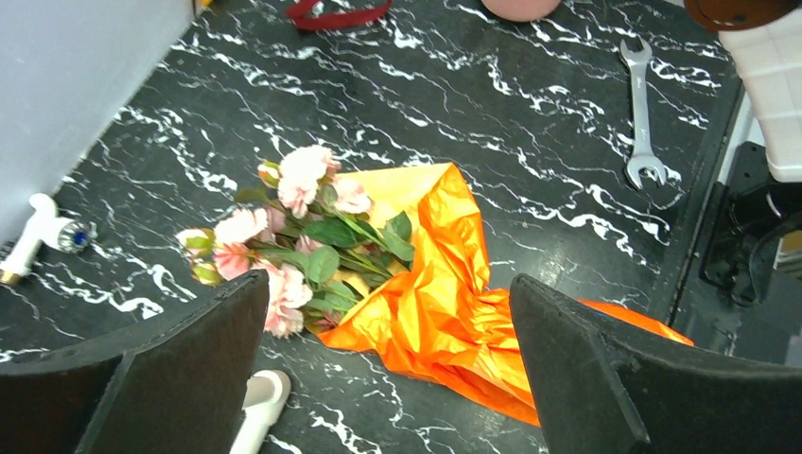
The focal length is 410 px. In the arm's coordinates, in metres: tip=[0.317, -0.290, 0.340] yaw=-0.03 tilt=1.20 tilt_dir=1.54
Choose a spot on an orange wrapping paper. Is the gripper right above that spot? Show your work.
Orange wrapping paper: at (432, 322)
Spot straight below the gripper: (388, 333)
Offset right in the image ~ 0.040 m
Offset up in the image ~ 0.008 m
Image right, in the arm's axes = (cos(yaw), sin(yaw)) = (cos(-0.03), sin(-0.03)) = (1.000, -0.030)
Image up, in the arm's axes = (-sin(yaw), cos(yaw)) = (0.030, 1.000)
Move = offset right * image right + offset up * image up = 0.040 * (1.000, -0.030) + 0.008 * (0.030, 1.000) = (0.040, 0.007) m
New position = tip + move = (0.317, -0.290) + (0.040, 0.007) = (0.357, -0.283) m
Length of the move = sqrt(0.040**2 + 0.007**2) = 0.041 m
Lined up (within 0.02 m)? 0.041 >= 0.02, so no
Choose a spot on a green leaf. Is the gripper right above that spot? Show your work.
Green leaf: at (329, 231)
Spot straight below the gripper: (388, 333)
Offset right in the image ~ -0.064 m
Offset up in the image ~ 0.108 m
Image right, in the arm's axes = (cos(yaw), sin(yaw)) = (cos(-0.03), sin(-0.03)) = (1.000, -0.030)
Image up, in the arm's axes = (-sin(yaw), cos(yaw)) = (0.030, 1.000)
Move = offset right * image right + offset up * image up = -0.064 * (1.000, -0.030) + 0.108 * (0.030, 1.000) = (-0.061, 0.110) m
New position = tip + move = (0.317, -0.290) + (-0.061, 0.110) = (0.256, -0.180) m
Length of the move = sqrt((-0.061)**2 + 0.110**2) = 0.126 m
Lined up (within 0.02 m)? 0.126 >= 0.02, so no
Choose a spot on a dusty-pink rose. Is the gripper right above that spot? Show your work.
Dusty-pink rose: at (355, 203)
Spot straight below the gripper: (388, 333)
Offset right in the image ~ -0.038 m
Offset up in the image ~ 0.140 m
Image right, in the arm's axes = (cos(yaw), sin(yaw)) = (cos(-0.03), sin(-0.03)) = (1.000, -0.030)
Image up, in the arm's axes = (-sin(yaw), cos(yaw)) = (0.030, 1.000)
Move = offset right * image right + offset up * image up = -0.038 * (1.000, -0.030) + 0.140 * (0.030, 1.000) = (-0.034, 0.141) m
New position = tip + move = (0.317, -0.290) + (-0.034, 0.141) = (0.283, -0.149) m
Length of the move = sqrt((-0.034)**2 + 0.141**2) = 0.145 m
Lined up (within 0.02 m)? 0.145 >= 0.02, so no
